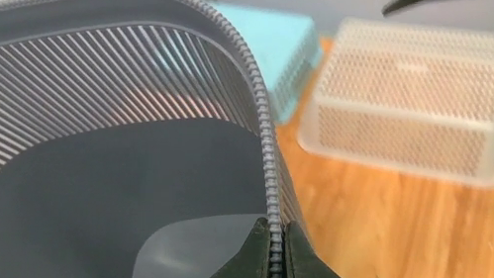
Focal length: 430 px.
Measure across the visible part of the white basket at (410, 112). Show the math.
True size ≈ 24.5 cm
Edges: (401, 170), (428, 26)
Size in pixels = √((428 - 401)² + (170 - 26)²) = 147 px
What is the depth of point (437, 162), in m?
0.66
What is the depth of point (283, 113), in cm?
78.4
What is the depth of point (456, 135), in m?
0.61
